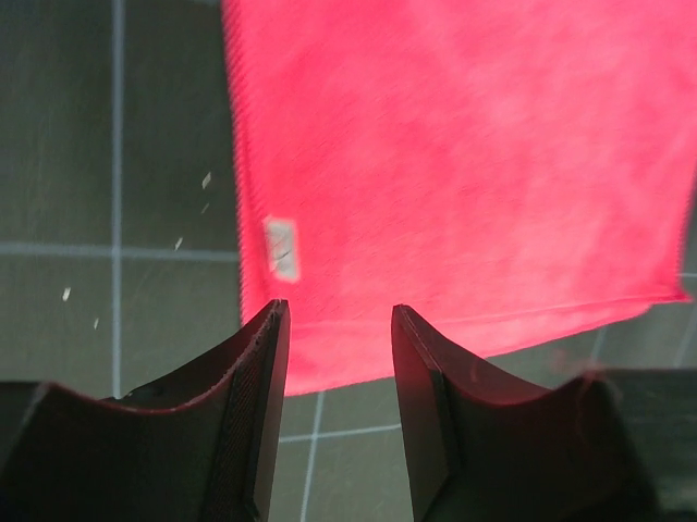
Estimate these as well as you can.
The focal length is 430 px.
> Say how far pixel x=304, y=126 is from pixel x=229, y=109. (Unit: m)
0.033
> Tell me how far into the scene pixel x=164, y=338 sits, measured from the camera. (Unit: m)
0.204
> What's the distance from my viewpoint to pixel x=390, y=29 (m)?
0.195
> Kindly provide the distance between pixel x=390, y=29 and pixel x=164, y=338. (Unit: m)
0.179
